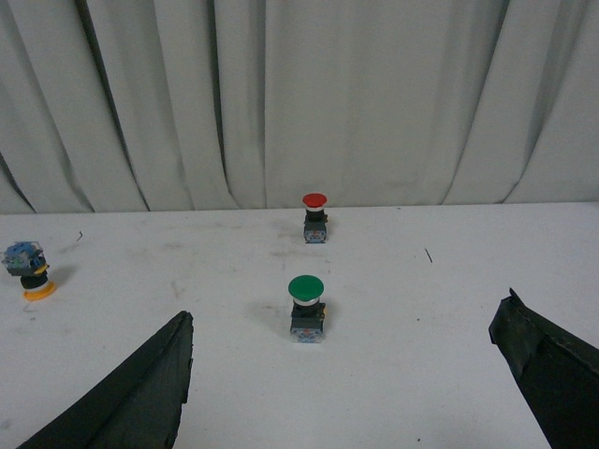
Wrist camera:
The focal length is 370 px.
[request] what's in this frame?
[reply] Three small push-button-like parts with green, red and orange caps sit on a white surface in front of a grey curtain, with dark gripper fingers at the lower corners.
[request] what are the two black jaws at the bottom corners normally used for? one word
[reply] Grasping
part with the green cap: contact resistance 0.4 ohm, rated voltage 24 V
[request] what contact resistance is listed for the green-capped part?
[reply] 0.4 ohm
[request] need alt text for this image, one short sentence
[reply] Colour-capped parts spread over a white tabletop, seen between two black gripper fingers.
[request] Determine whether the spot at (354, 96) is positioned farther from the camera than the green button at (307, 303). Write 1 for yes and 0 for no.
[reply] 1
